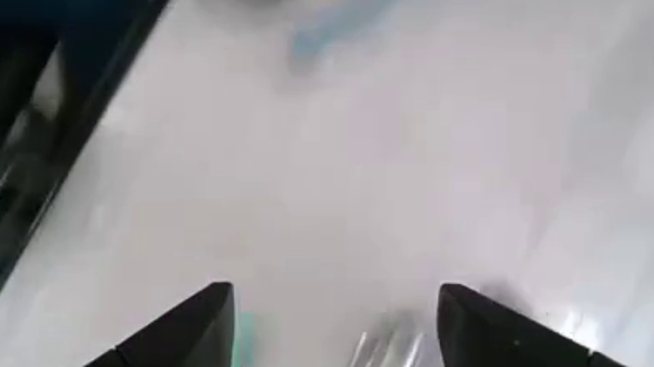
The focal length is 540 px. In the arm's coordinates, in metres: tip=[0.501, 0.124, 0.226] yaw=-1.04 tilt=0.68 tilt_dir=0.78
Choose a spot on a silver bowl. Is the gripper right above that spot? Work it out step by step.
Silver bowl: pixel (380, 366)
Where the gripper would land: (379, 353)
Error right in the picture ≈ 0.001 m
Error up in the picture ≈ -0.008 m
Picture right, in the arm's axes = (cos(yaw), sin(yaw)) = (cos(-1.04), sin(-1.04)) = (0.506, -0.862)
Picture up, in the arm's axes = (-sin(yaw), cos(yaw)) = (0.862, 0.506)
Move = error right * picture right + error up * picture up = 0.001 * (0.506, -0.862) + (-0.008) * (0.862, 0.506) = (-0.006, -0.005) m
Goal = tip + move = (0.501, 0.124) + (-0.006, -0.005) = (0.495, 0.119) m
Length of the move = sqrt((-0.006)^2 + (-0.005)^2) = 0.008 m
Lined up (within 0.02 m)? 0.008 < 0.02, so yes
